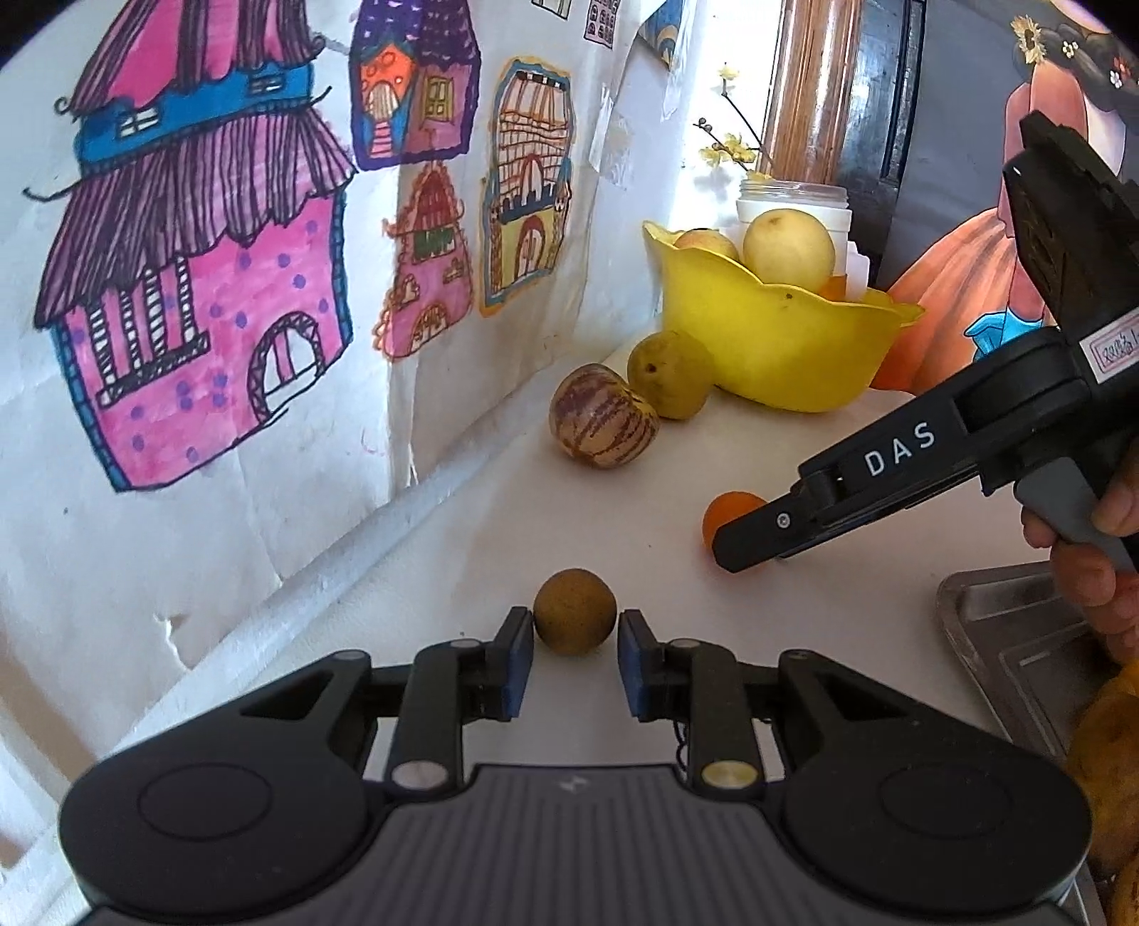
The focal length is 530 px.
The width of the small brown round fruit at (575, 605) is 25mm.
Of the small brown round fruit at (575, 605) and the white jar at (820, 201), the one nearer the lens is the small brown round fruit.
The big yellow pear at (789, 248) is at a depth of 252mm.
